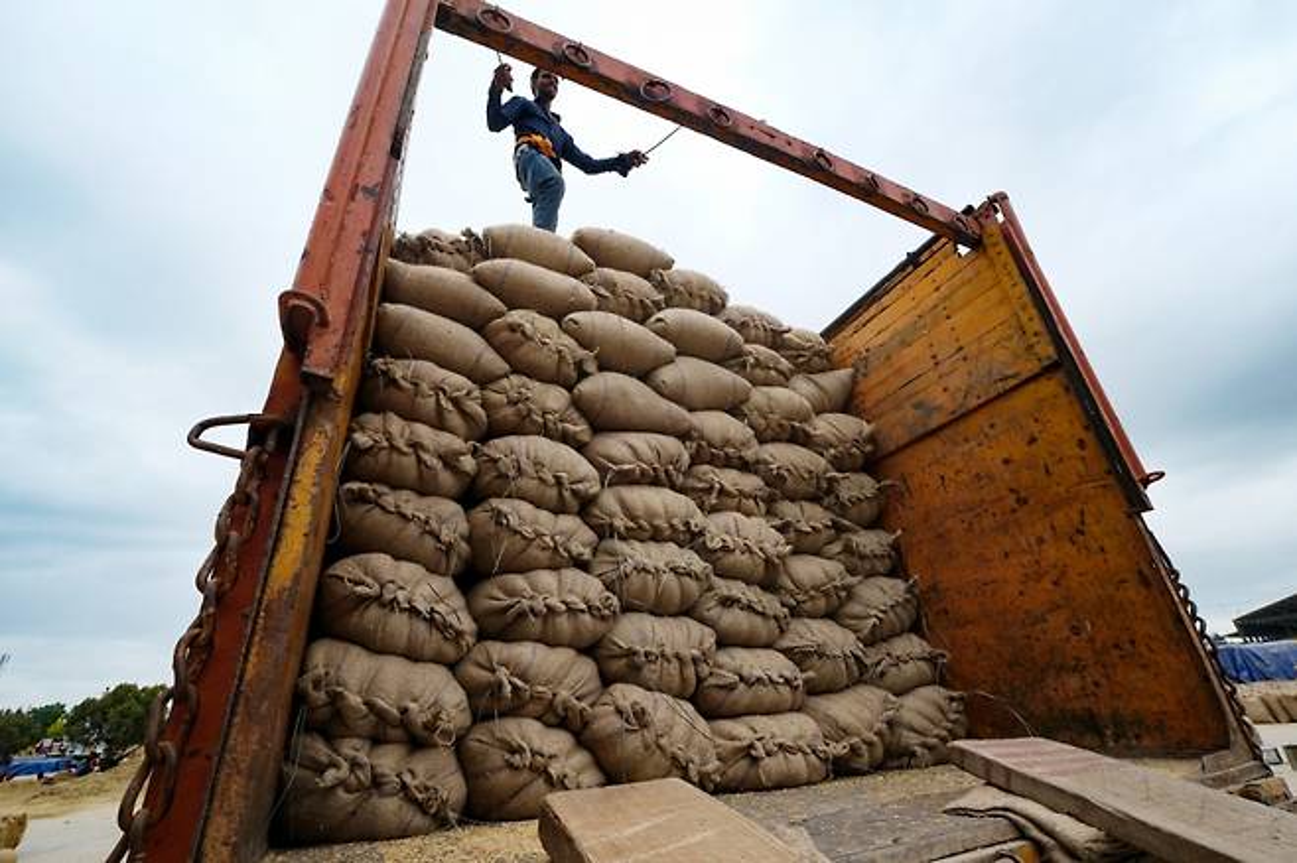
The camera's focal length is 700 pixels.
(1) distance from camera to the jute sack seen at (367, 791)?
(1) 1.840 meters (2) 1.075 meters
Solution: (1)
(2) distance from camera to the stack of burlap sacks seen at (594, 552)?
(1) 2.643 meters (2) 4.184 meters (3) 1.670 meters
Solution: (1)
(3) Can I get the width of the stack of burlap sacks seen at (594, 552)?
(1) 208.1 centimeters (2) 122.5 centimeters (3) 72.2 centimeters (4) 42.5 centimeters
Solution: (1)
